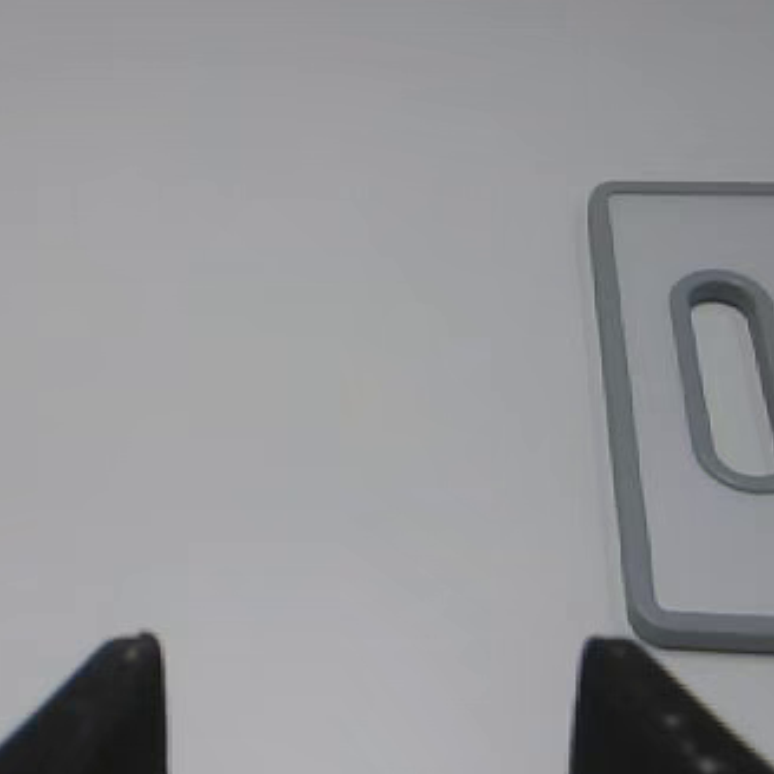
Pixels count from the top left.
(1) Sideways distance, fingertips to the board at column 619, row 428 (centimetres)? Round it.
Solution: Right: 10 centimeters
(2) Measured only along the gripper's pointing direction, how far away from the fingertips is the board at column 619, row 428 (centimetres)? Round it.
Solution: Approximately 30 centimeters
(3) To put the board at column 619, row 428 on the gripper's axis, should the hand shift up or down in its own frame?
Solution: Down
